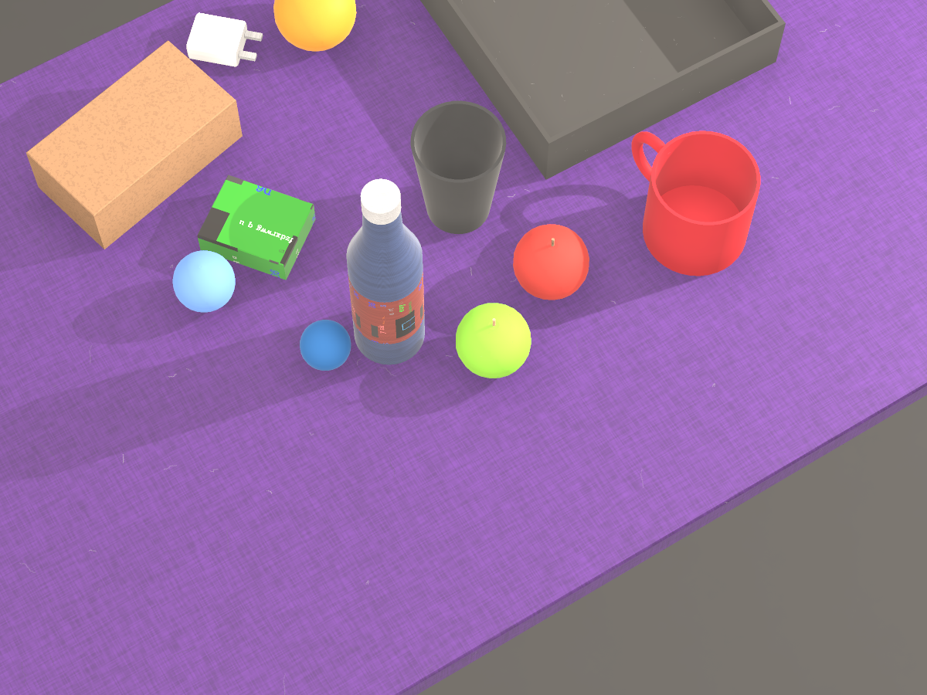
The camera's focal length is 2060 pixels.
Query: How far is the mug at pixel <697, 193> located from the ball at pixel <325, 345>? (Unit: metres) Round it.
Result: 0.4
Query: Compute the depth of the box at pixel <135, 144> in camera coordinates. (Unit: metres) Round it.
Result: 1.8
Query: How far is the cup at pixel <458, 154> located from the box at pixel <135, 144>? (Unit: metres) Round it.
Result: 0.3
Query: distance camera the mug at pixel <697, 193>
(Unit: metres) Round it.
Result: 1.8
Query: Check if the point at <110, 20> is closer to camera than the cup at pixel <458, 154>.
Result: nope
Query: Which one is closer up, the point at <28, 64> or the ball at pixel <325, 345>?
Result: ball at pixel <325, 345>
